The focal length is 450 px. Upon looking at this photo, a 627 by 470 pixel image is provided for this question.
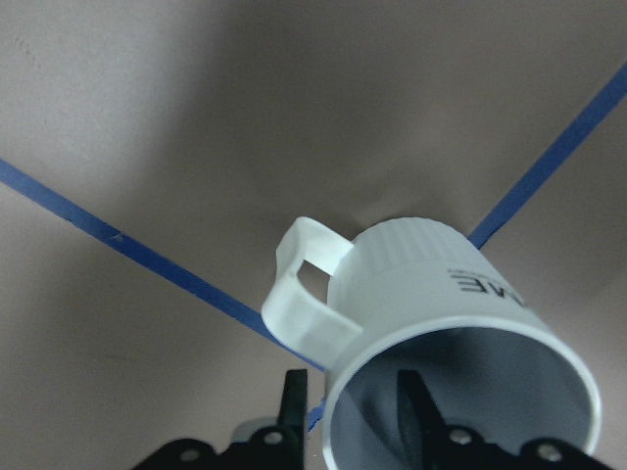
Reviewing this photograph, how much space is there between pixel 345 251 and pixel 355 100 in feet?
0.21

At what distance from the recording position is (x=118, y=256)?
0.22m

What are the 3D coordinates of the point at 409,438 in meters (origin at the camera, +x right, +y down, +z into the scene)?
(0.027, 0.059, 0.133)

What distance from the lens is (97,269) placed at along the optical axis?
0.726 ft

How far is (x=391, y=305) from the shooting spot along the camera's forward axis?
0.14m

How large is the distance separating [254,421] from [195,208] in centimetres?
12.3

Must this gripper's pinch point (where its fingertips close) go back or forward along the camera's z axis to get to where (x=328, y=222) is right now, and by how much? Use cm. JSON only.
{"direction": "forward", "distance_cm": 5.2}

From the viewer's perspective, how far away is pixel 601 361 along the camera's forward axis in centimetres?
23.9

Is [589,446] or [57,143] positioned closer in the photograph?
[589,446]

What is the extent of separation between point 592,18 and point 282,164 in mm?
138

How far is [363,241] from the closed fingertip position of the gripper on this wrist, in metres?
0.07

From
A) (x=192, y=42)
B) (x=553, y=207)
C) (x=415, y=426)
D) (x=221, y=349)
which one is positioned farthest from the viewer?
(x=221, y=349)

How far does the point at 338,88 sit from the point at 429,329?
0.11 m

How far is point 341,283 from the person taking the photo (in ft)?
0.60

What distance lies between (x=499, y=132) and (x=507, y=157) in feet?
0.04

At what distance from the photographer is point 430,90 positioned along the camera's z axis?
19.0cm

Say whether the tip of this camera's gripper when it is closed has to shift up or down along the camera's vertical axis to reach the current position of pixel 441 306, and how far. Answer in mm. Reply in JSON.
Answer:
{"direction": "up", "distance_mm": 38}

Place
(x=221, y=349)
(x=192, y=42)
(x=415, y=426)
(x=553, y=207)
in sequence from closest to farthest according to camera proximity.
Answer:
(x=415, y=426), (x=192, y=42), (x=553, y=207), (x=221, y=349)

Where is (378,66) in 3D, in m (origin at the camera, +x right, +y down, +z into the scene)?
(0.026, -0.070, 0.187)

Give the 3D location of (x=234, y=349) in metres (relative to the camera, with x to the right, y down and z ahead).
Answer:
(-0.043, 0.059, 0.237)

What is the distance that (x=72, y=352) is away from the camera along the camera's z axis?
239 millimetres

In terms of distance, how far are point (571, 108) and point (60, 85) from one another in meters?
0.22

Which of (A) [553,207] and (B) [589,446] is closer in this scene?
(B) [589,446]

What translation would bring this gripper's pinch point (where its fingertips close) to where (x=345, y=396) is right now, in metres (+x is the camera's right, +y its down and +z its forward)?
(-0.002, 0.001, 0.008)

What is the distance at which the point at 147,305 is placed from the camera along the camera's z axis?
0.749 ft

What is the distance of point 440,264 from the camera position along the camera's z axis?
0.15 m
